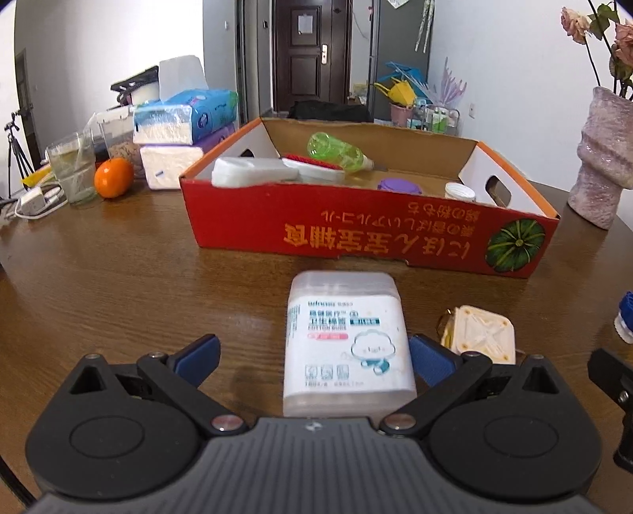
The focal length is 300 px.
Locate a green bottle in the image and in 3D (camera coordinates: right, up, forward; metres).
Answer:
[336,152], at (0.024, 0.123, 0.310)

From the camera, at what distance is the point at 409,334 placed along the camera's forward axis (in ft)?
0.62

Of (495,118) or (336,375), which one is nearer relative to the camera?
(336,375)

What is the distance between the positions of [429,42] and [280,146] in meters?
2.69

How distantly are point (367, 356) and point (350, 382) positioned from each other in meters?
0.01

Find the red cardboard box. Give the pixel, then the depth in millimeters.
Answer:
[368, 237], 225 millimeters

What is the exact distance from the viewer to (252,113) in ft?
11.03

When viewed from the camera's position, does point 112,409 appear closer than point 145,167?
Yes

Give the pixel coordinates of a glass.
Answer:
[73, 169]

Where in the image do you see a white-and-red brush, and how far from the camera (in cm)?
(273, 171), 18.8 cm

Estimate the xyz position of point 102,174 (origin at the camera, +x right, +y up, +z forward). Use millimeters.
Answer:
(-297, 125, 321)

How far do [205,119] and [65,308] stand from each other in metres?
0.27

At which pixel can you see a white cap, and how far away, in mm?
[459,191], 332 mm

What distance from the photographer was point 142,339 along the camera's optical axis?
0.583 feet

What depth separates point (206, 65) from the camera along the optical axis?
2.01 meters

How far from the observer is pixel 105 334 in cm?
17.7

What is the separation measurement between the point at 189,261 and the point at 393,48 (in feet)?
9.34

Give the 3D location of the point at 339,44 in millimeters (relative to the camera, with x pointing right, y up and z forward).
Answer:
(348, 3143, 3377)

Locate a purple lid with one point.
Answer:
(398, 185)

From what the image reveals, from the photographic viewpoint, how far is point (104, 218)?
30.9cm

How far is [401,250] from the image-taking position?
23.0 cm

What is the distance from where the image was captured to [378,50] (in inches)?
84.89

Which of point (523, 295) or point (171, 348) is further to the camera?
point (523, 295)
